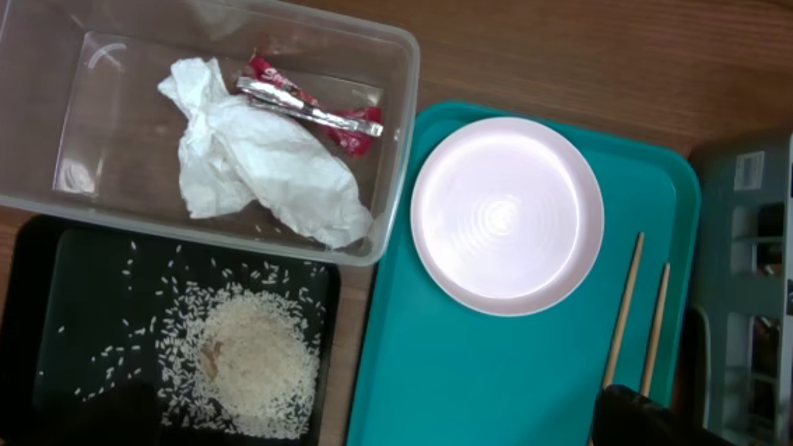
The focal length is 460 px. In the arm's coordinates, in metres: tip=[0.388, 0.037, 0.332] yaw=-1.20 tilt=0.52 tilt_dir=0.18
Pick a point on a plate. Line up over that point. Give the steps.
Plate: at (506, 196)
Spot straight below the gripper: (340, 297)
Offset right in the image ≈ 0.160 m
Offset up in the image ≈ 0.099 m
Image right, in the arm's axes = (cos(yaw), sin(yaw)) = (cos(-1.20), sin(-1.20)) = (0.362, -0.932)
Image up, in the arm's axes = (-sin(yaw), cos(yaw)) = (0.932, 0.362)
Move = offset right × image right + offset up × image up = 0.160 × (0.362, -0.932) + 0.099 × (0.932, 0.362) = (0.150, -0.113) m
Target = tip + move = (0.388, 0.037) + (0.150, -0.113) = (0.538, -0.076) m
Length of the move = √(0.150² + (-0.113)²) = 0.188 m
Lined up before moving (within 0.02 m)? 0.188 ≥ 0.02, so no
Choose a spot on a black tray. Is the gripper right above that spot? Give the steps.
Black tray: at (84, 302)
Spot straight below the gripper: (340, 297)
Offset right in the image ≈ -0.231 m
Offset up in the image ≈ -0.006 m
Image right, in the arm's axes = (cos(yaw), sin(yaw)) = (cos(-1.20), sin(-1.20)) = (0.362, -0.932)
Image up, in the arm's axes = (-sin(yaw), cos(yaw)) = (0.932, 0.362)
Move = offset right × image right + offset up × image up = -0.231 × (0.362, -0.932) + (-0.006) × (0.932, 0.362) = (-0.089, 0.213) m
Target = tip + move = (0.388, 0.037) + (-0.089, 0.213) = (0.299, 0.250) m
Length of the move = √((-0.089)² + 0.213²) = 0.231 m
Lined up (within 0.02 m)? 0.231 ≥ 0.02, so no
